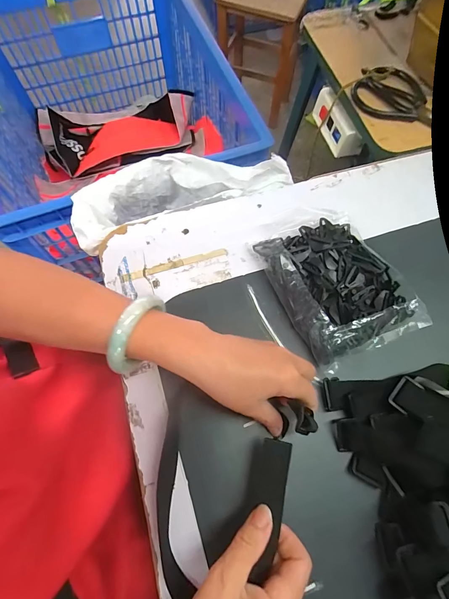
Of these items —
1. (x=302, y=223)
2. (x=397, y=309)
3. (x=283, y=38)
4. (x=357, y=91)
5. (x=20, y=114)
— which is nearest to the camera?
(x=397, y=309)

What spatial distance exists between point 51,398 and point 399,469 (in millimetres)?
337

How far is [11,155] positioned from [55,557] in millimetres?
926

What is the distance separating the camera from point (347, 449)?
313 mm

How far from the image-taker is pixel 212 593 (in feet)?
0.72

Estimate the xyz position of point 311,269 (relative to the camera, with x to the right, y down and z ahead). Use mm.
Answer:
(101, -35, 367)

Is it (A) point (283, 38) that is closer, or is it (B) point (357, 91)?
(B) point (357, 91)

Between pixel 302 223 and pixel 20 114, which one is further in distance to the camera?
pixel 20 114

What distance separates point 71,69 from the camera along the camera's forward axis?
1.05m

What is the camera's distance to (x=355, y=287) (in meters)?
0.35

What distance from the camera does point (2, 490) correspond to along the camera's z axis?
23.2cm

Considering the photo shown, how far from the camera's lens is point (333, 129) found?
1.729 feet

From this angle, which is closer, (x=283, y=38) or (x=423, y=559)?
(x=423, y=559)

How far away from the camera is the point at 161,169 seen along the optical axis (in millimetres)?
607

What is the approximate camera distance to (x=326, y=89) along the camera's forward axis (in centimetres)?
53.0

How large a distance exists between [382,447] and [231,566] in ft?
0.55

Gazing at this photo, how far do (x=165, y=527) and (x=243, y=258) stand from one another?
0.952 feet

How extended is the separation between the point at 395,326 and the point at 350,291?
2.38 inches

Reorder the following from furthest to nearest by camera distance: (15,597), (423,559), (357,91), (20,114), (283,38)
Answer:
(283,38) > (20,114) > (357,91) > (423,559) > (15,597)

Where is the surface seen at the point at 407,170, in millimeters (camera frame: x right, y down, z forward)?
(257, -182, 445)

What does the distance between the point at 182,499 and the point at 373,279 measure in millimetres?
325

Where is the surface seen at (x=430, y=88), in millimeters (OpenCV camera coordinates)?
(333, -340, 509)

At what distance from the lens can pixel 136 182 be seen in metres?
0.60
